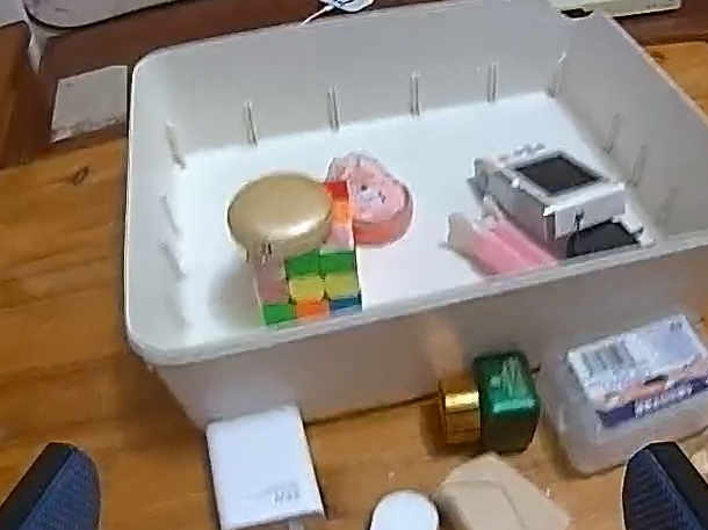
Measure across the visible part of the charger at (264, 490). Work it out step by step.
Actual span ≈ 4.6 cm
Edge pixels: (213, 502), (317, 479)
Span in pixels = √((317 - 213)² + (502 - 479)²) = 107 px
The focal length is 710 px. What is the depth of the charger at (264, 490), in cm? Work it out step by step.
Distance from the camera = focal length · actual span / span in pixels = 710 · 4.6 / 107 = 30.5 cm
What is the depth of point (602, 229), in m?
0.385
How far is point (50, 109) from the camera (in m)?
1.073
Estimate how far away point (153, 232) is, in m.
0.368
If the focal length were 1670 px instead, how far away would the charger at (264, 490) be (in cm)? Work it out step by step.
Distance from the camera = focal length · actual span / span in pixels = 1670 · 4.6 / 107 = 71.8 cm
